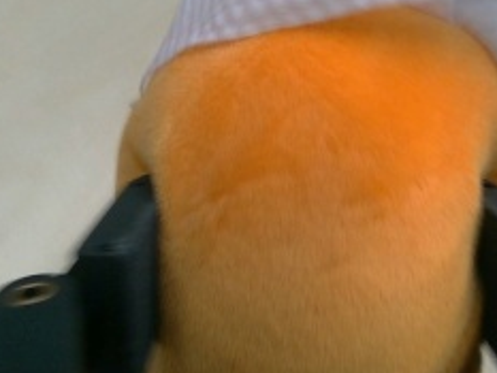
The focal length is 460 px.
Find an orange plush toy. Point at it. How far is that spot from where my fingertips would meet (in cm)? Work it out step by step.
Where the fingertips would meet: at (307, 178), depth ≈ 11.2 cm
Orange plush toy: at (327, 122), depth ≈ 7.5 cm
Ahead = object depth - fingertip depth = 7.5 - 11.2 = -3.7 cm
Right of the fingertips ≈ 0.0 cm
Down from the fingertips ≈ -1.0 cm
Straight-line distance = √(ahead² + right² + down²) = √((-3.7)² + 0.0² + (-1.0)²) = 3.8 cm
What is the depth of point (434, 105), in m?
0.079
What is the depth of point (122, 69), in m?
0.250
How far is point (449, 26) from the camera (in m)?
0.084
